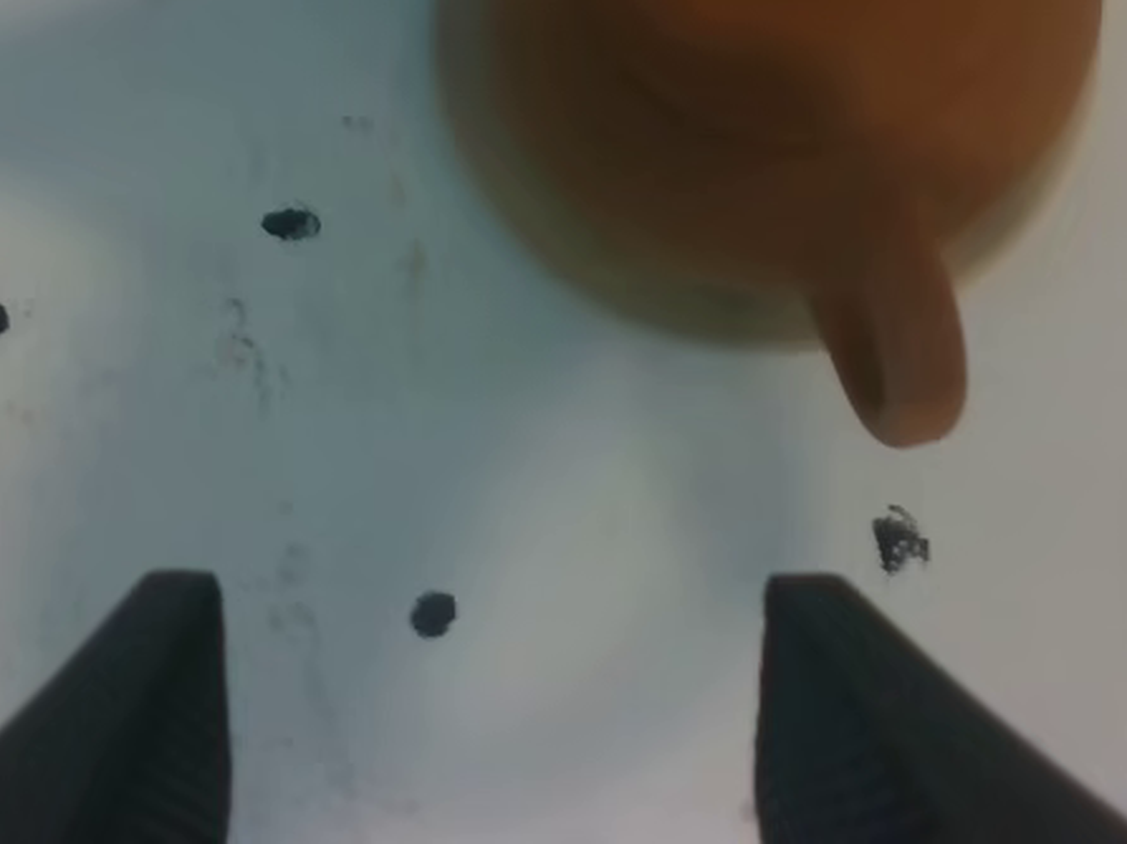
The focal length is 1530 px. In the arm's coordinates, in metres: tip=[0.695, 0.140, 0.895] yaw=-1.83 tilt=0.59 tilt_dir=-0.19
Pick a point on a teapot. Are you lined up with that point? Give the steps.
Teapot: at (787, 11)
Going straight down, the gripper lands at: (525, 574)
Gap right in the picture: about 0.036 m
Gap up in the picture: about 0.072 m
Picture right, in the arm's axes = (cos(yaw), sin(yaw)) = (cos(-1.83), sin(-1.83)) = (-0.256, -0.967)
Picture up, in the arm's axes = (-sin(yaw), cos(yaw)) = (0.967, -0.256)
Move = gap right * picture right + gap up * picture up = 0.036 * (-0.256, -0.967) + 0.072 * (0.967, -0.256) = (0.060, -0.053) m
New position = tip + move = (0.695, 0.140) + (0.060, -0.053) = (0.755, 0.087) m
Distance to move = sqrt(0.060^2 + (-0.053)^2) = 0.080 m
Lined up (within 0.02 m)? 0.080 >= 0.02, so no
